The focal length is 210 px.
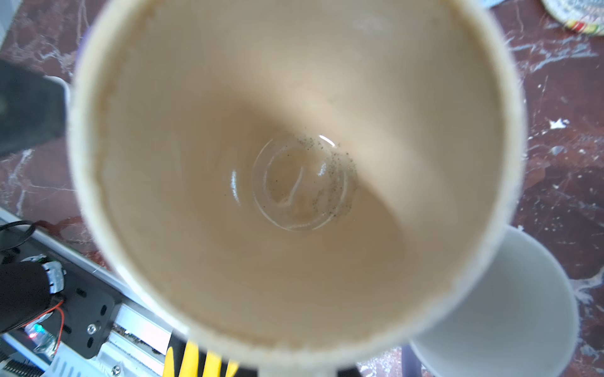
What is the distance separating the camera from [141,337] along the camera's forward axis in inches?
9.38

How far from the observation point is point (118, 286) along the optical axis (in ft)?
0.813

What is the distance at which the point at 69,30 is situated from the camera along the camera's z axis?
11.92 inches

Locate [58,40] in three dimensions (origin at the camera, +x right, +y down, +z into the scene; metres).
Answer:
(-0.335, -0.201, 0.304)

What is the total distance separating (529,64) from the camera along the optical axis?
0.208 metres

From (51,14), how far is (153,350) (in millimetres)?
460

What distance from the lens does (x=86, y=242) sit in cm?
26.3

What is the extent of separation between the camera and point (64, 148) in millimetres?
282

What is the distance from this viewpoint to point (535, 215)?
0.636 ft

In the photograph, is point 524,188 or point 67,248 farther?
point 67,248

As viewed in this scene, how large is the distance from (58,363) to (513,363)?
0.430m

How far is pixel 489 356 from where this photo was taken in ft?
0.421

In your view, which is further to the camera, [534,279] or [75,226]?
[75,226]

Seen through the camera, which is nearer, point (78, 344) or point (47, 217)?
point (78, 344)

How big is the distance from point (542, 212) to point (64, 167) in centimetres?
53.5

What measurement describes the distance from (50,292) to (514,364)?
417 mm

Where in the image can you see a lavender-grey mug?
(507, 310)

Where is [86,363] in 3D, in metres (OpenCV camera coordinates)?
(-0.236, 0.185, 0.241)
